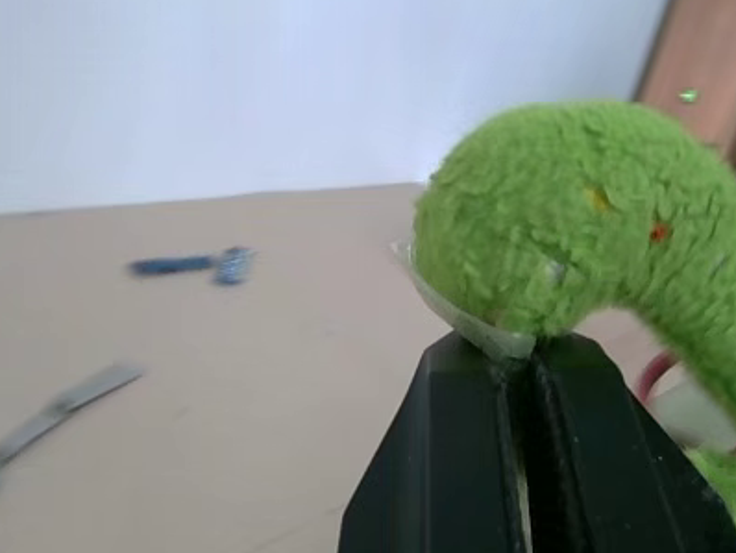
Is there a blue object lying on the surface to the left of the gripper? Yes, there is.
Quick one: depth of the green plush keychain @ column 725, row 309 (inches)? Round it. about 4 inches
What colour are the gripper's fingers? The gripper's fingers are black.
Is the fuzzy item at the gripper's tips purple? No, it's green.
